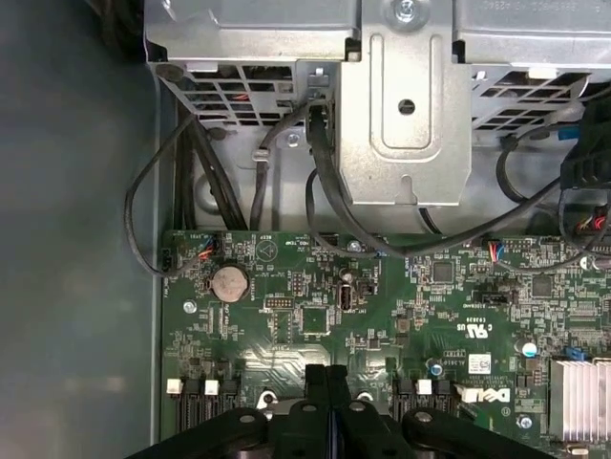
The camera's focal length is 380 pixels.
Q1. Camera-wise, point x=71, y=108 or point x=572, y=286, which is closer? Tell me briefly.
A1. point x=71, y=108

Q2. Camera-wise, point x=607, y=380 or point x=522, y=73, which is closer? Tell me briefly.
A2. point x=522, y=73

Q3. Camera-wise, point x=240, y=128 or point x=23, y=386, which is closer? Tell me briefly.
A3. point x=23, y=386

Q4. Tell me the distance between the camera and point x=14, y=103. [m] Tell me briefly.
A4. Approximately 0.104 m.

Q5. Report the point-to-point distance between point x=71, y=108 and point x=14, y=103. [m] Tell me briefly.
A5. Looks like 0.030 m.

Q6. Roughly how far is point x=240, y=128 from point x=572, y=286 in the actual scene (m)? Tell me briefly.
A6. About 0.217 m.

